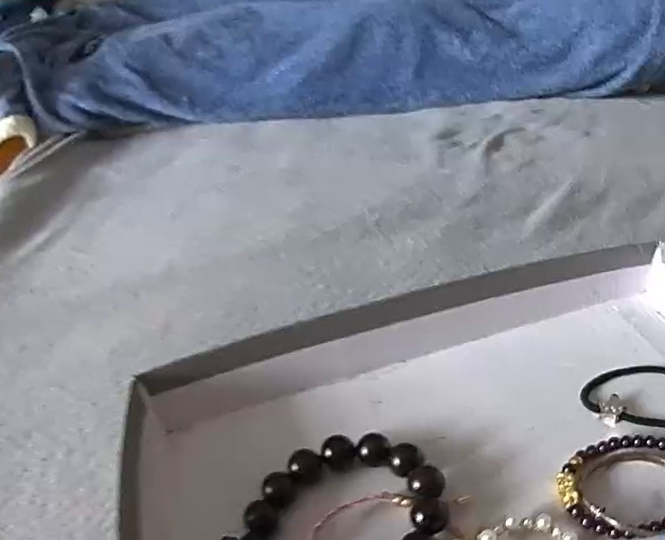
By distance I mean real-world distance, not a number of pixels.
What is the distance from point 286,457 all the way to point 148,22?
41.48 inches

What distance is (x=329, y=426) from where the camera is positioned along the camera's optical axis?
243 millimetres

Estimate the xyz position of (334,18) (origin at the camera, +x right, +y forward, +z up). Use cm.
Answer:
(-1.6, 84.6, 41.1)

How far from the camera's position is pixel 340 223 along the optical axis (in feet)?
1.44

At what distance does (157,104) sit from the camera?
836 millimetres

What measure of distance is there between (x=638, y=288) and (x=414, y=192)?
222 mm

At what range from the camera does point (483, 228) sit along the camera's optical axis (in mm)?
405

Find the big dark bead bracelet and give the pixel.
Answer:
(344,526)

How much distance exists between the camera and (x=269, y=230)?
0.44m

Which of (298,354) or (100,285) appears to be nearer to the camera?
(298,354)

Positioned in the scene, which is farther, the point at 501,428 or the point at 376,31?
the point at 376,31

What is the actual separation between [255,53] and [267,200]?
46.4 centimetres

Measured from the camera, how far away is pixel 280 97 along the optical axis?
0.84 metres

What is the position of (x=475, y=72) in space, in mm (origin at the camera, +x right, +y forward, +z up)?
(209, 834, 323)

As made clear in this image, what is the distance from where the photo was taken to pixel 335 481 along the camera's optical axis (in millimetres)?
214

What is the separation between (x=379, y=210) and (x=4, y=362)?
0.31 m

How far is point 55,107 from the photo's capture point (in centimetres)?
80.0

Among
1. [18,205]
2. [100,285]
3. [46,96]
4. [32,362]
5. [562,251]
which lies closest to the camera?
[32,362]
